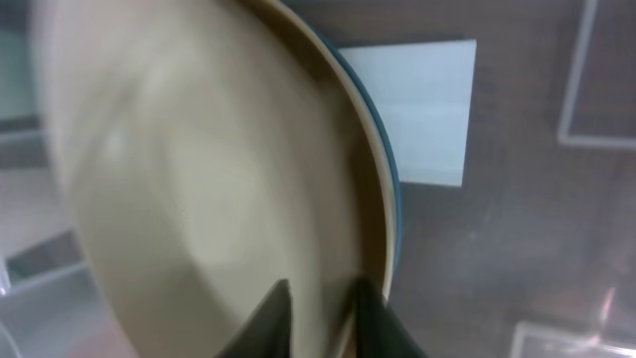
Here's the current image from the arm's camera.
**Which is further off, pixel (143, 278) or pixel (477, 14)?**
pixel (143, 278)

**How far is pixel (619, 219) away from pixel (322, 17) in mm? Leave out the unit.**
177

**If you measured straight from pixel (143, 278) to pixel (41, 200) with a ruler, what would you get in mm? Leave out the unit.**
151

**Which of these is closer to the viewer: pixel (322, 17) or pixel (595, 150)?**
pixel (595, 150)

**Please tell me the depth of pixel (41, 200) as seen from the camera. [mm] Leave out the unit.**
264

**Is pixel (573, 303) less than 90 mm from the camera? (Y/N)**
N

